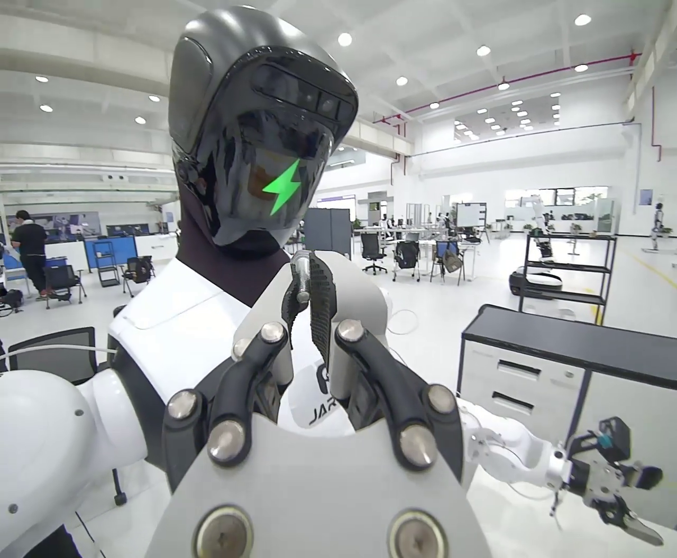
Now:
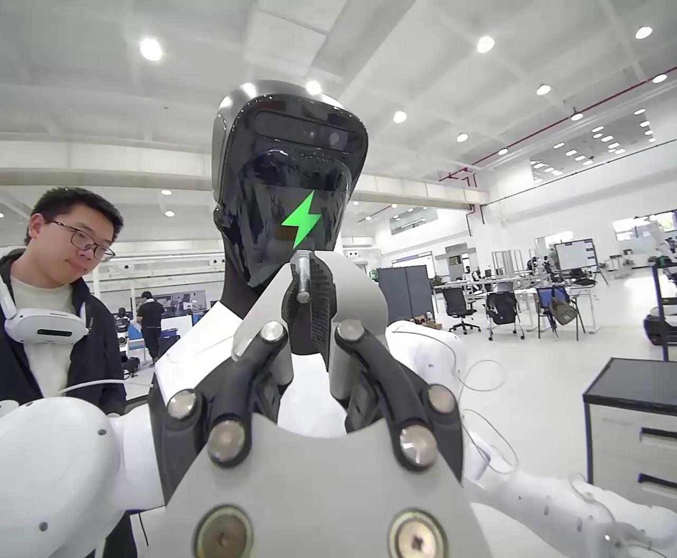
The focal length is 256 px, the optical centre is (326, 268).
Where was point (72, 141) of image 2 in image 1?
out of view
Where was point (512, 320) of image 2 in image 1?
[413, 265]
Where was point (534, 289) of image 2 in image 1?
[434, 241]
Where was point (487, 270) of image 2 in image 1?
[400, 219]
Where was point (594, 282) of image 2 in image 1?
[480, 240]
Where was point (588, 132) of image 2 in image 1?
[508, 104]
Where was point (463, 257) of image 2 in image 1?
[382, 204]
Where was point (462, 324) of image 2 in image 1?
[373, 266]
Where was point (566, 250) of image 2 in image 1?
[464, 210]
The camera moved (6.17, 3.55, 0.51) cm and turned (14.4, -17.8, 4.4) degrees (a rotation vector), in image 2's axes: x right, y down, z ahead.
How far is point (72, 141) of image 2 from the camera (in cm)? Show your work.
Match in image 1: out of view, so can't triangulate
Estimated depth ≈ 329.9 cm
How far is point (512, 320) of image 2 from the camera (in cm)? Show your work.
Match in image 1: (413, 265)
Lens distortion: too large to triangulate
Estimated depth ≈ 411.5 cm
